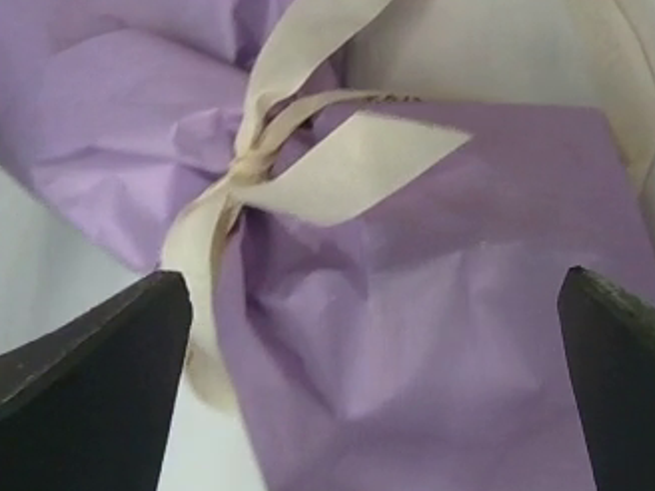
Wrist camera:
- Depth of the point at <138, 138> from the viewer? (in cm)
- 30.4 centimetres
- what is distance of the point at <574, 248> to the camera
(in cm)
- 21.2 centimetres
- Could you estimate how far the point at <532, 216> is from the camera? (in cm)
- 22.0 centimetres
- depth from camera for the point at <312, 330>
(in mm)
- 260 millimetres
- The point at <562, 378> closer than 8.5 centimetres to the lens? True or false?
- False
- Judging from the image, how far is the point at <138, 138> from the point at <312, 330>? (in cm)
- 10.7 centimetres
